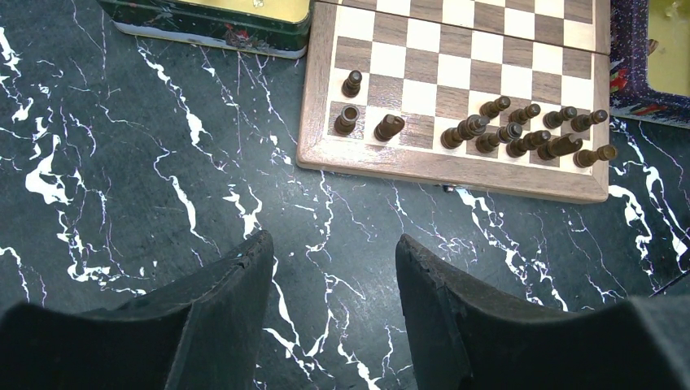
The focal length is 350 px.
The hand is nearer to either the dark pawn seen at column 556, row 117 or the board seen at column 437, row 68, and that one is the board.
